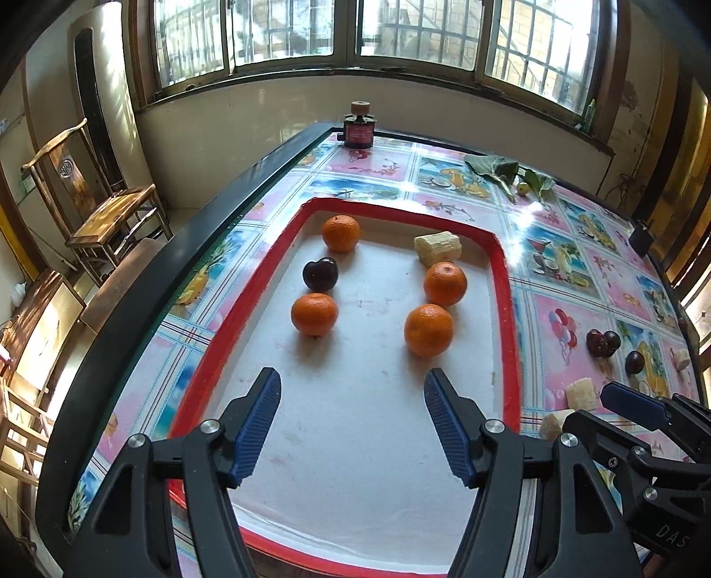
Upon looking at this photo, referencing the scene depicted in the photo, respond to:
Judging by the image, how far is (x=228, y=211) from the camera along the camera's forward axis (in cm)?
30.2

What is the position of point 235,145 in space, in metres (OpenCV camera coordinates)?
(-0.632, -0.841, 1.213)

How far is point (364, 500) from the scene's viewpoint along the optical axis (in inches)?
5.21

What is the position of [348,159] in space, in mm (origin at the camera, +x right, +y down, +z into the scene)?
(-7, -237, 417)

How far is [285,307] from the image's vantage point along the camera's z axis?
0.219 meters

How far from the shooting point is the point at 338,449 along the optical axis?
0.152 m

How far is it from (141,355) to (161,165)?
182.9 centimetres

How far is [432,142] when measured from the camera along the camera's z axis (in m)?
0.492

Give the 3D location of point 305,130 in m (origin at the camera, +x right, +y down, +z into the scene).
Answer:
(-0.104, -0.372, 0.512)

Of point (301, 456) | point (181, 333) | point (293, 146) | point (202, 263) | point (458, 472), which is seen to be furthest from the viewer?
point (293, 146)

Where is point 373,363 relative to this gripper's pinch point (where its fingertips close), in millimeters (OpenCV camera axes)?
(15, 10, 60)

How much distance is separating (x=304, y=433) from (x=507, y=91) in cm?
141.9

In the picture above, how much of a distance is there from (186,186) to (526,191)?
1849mm

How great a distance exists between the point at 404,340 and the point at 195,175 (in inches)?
69.38

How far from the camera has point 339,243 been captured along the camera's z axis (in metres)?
0.245

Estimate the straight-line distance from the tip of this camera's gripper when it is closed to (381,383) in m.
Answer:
0.059

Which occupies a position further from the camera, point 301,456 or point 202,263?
point 202,263

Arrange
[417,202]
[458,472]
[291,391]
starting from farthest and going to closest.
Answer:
[417,202], [291,391], [458,472]

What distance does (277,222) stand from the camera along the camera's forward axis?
297 mm

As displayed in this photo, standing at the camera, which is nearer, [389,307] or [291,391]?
[291,391]

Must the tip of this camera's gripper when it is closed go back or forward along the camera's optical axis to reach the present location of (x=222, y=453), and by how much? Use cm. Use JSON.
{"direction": "back", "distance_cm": 6.6}

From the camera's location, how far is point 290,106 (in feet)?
3.349

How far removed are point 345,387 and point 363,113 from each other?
1.473 ft

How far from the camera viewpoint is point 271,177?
0.360m

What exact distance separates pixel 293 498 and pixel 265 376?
92mm

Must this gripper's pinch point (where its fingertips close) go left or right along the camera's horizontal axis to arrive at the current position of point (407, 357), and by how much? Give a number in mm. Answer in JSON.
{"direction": "right", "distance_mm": 40}

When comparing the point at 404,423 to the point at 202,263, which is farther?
the point at 202,263
